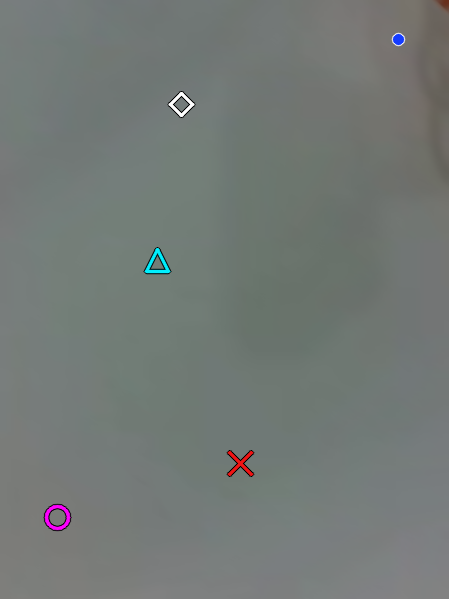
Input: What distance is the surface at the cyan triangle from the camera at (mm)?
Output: 313
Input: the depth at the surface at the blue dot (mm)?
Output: 293
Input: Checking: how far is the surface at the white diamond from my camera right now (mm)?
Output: 334
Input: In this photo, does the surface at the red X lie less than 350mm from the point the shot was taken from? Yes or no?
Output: yes
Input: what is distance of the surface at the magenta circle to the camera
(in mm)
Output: 295
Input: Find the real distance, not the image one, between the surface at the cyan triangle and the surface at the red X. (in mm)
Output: 82
